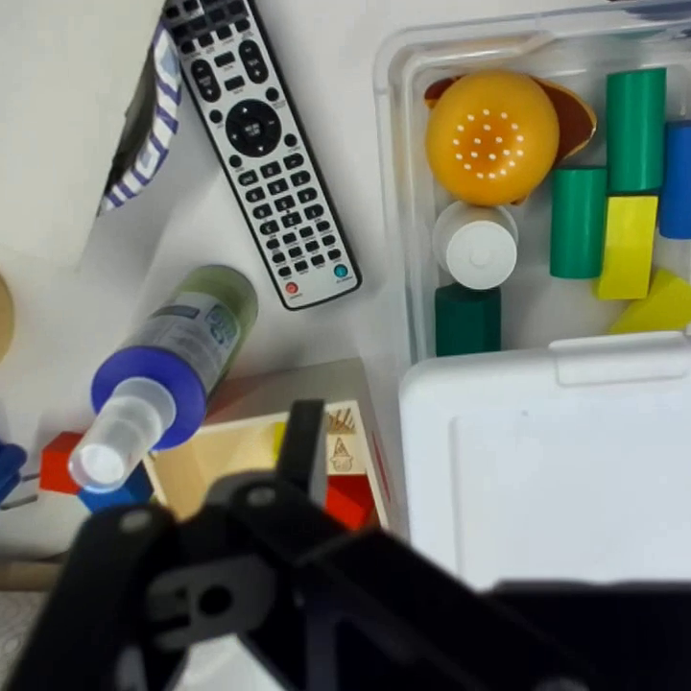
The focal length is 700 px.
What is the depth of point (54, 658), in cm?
8.2
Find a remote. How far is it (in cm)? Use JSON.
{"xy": [227, 63], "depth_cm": 36.3}
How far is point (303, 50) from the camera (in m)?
0.38
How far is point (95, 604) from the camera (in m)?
0.09
